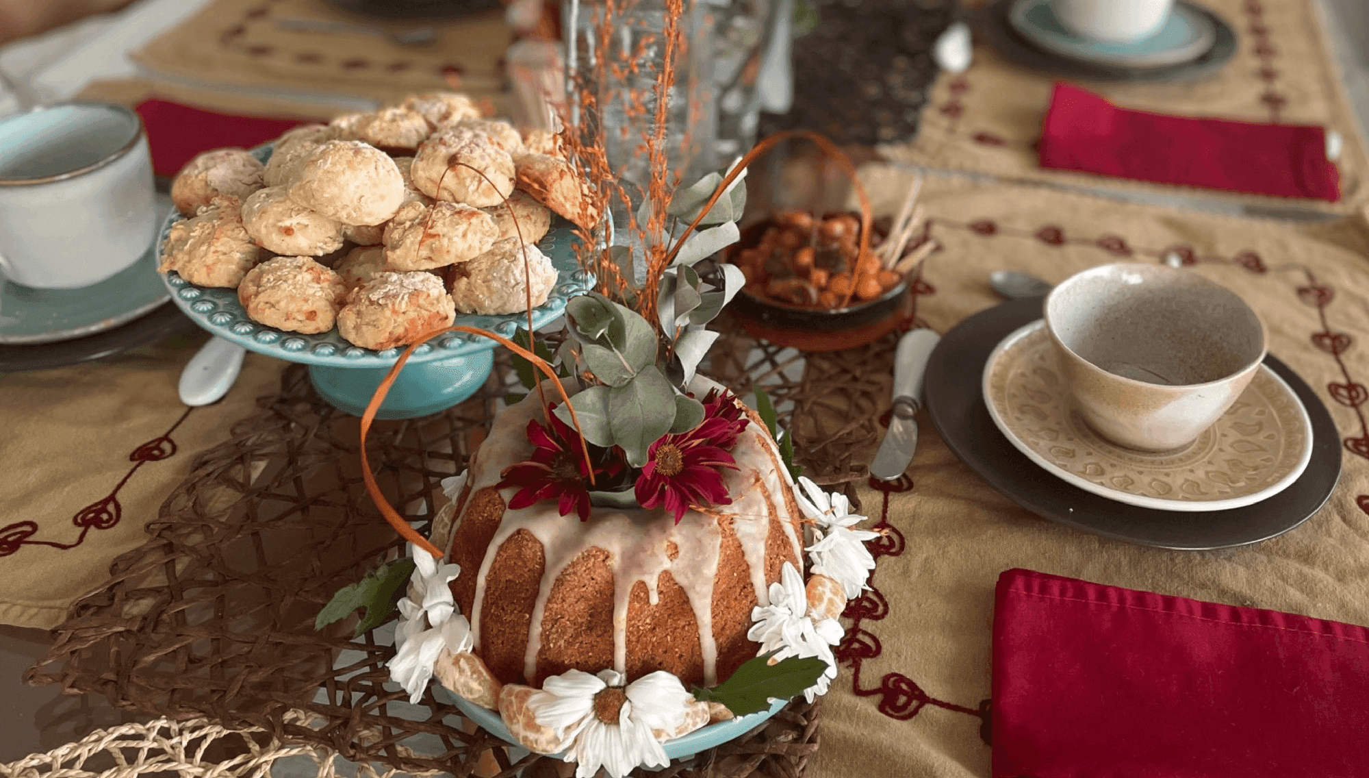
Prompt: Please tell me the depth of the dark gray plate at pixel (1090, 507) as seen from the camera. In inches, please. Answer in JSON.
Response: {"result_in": 25.7}

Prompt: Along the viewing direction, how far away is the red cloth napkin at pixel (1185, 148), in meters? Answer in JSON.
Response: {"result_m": 0.998}

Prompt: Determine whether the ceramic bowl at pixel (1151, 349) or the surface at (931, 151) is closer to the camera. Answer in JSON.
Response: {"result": "ceramic bowl at pixel (1151, 349)"}

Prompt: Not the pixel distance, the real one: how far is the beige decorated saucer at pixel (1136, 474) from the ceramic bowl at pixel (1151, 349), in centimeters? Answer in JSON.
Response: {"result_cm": 7.6}

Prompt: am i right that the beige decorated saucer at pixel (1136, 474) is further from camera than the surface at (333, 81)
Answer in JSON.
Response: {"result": false}

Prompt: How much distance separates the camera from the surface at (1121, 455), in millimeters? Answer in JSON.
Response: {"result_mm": 678}

